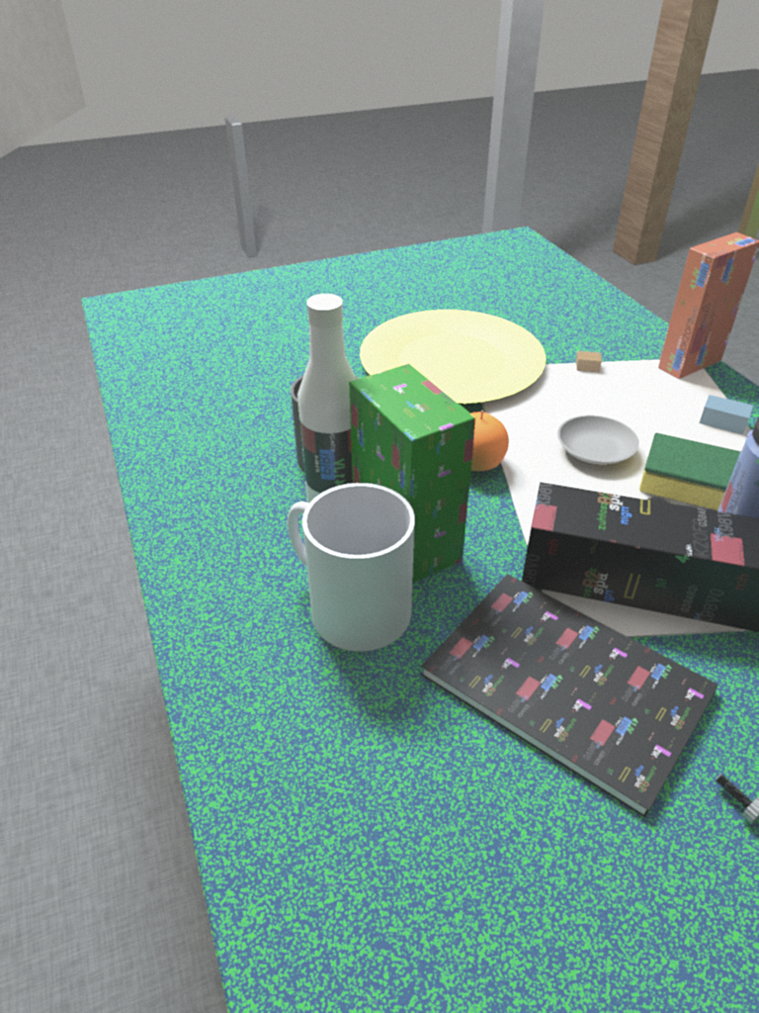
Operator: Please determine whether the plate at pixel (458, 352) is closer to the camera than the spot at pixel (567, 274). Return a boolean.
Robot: True
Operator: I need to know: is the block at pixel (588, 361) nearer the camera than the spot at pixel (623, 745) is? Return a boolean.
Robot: False
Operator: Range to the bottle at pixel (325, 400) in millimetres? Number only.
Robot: 681
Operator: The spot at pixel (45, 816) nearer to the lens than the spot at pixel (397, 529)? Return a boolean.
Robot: False
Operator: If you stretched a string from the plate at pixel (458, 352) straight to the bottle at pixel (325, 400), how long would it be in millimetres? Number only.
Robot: 397
